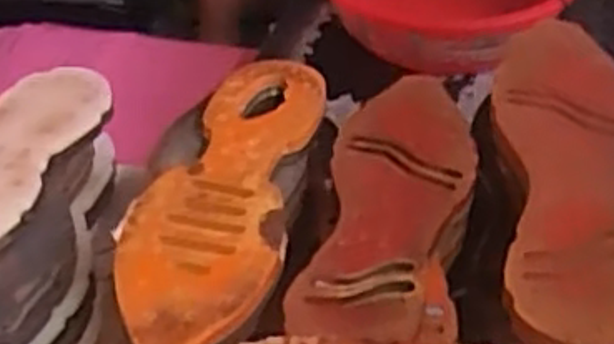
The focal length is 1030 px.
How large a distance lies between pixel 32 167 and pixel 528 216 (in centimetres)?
35.6

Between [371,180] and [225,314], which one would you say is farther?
[371,180]

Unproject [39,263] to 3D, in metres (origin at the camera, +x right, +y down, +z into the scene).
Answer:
(-0.183, 0.063, 0.722)

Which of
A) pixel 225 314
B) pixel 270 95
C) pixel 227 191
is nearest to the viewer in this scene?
pixel 225 314

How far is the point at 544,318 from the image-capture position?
58.2 cm

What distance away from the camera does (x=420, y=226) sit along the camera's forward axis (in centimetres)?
64.6

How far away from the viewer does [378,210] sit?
66.8 centimetres

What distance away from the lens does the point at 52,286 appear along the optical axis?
2.371 feet

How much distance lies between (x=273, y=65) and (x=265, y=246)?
0.20 m

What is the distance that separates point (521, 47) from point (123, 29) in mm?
1360

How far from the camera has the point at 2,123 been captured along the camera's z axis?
788 millimetres

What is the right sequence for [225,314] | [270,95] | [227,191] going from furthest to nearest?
[270,95], [227,191], [225,314]

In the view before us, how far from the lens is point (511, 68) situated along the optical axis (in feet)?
2.51

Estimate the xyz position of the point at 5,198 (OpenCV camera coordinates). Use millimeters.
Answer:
(-207, 19, 728)

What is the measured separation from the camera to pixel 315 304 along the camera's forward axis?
1.988 ft

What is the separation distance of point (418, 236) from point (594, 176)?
132mm

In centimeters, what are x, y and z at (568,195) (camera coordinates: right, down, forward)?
(17.2, 1.5, 66.7)

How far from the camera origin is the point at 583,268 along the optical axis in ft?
2.01

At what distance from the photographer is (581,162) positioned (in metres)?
0.69

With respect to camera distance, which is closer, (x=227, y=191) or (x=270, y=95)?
(x=227, y=191)

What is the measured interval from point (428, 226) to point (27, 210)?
0.29 meters

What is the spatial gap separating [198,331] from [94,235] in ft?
0.92
